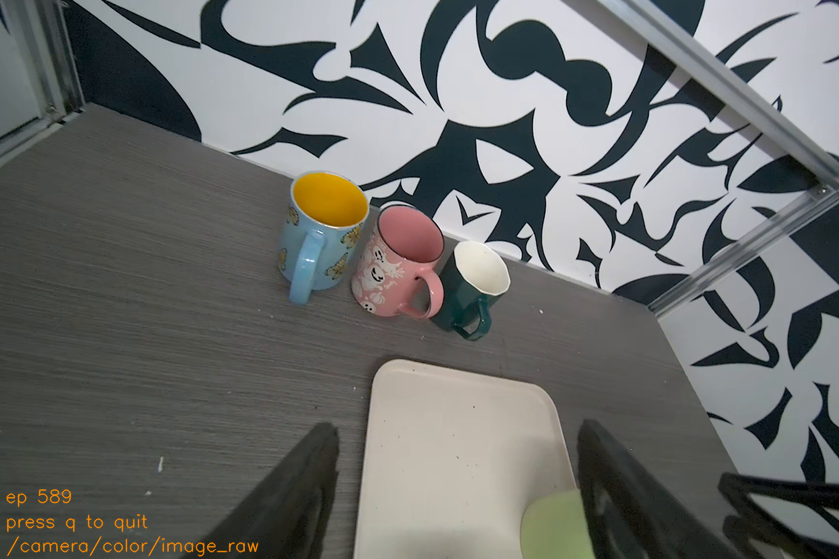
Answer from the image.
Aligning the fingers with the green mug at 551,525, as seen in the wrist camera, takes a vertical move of 28.4 cm down.
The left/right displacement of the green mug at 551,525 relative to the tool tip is 9.9 cm right.
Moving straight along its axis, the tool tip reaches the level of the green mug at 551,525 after 11.5 cm.
